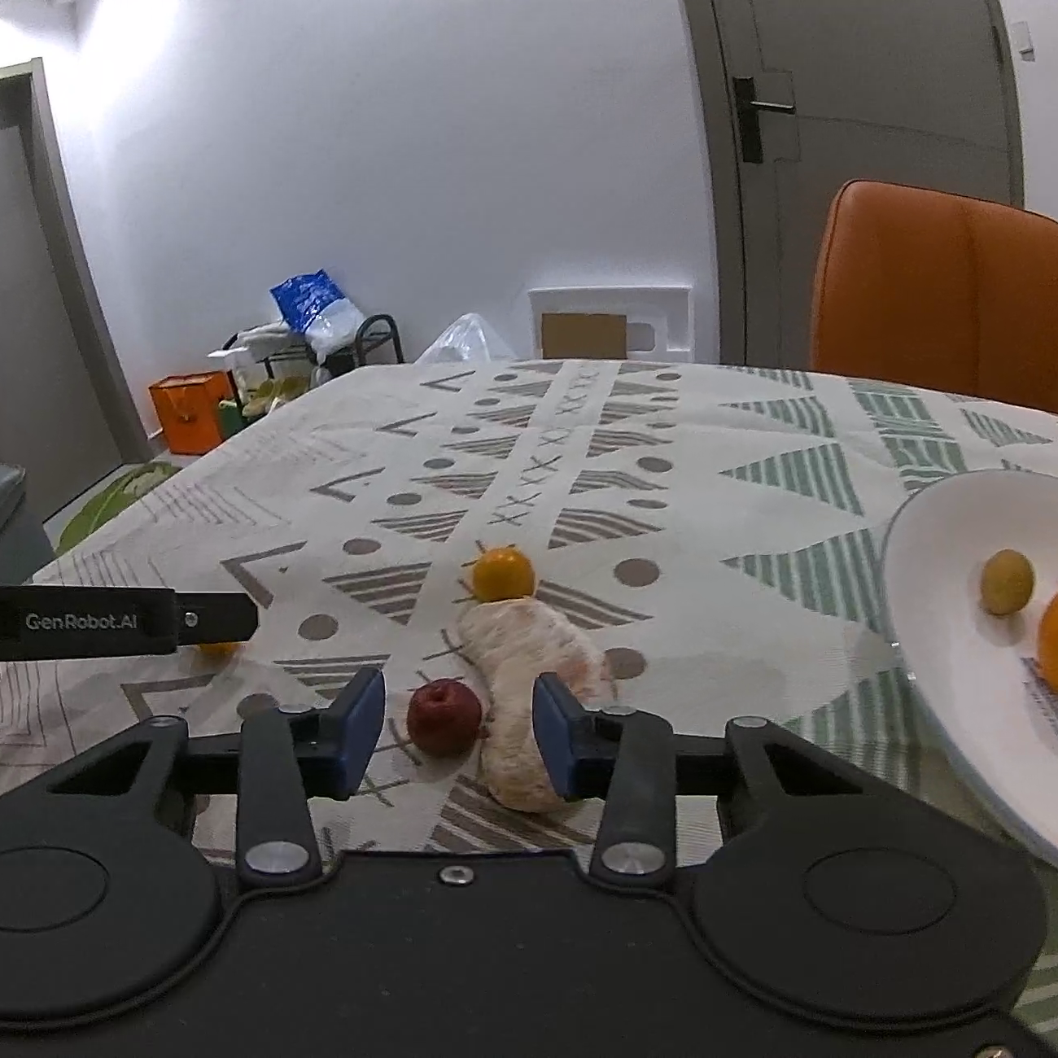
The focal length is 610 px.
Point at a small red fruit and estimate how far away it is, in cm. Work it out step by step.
Location: (444, 717)
Endpoints: (407, 713), (481, 724)
Span in the image = sqrt((481 - 407)^2 + (724 - 713)^2) = 75 px
True span ≈ 2.4 cm
Depth = focal length * true span / span in the image = 610 * 2.4 / 75 = 19.5 cm
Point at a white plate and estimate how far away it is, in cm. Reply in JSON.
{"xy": [929, 587], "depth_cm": 17.2}
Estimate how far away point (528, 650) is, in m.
0.202
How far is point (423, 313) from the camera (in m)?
1.820
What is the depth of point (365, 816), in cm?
17.4
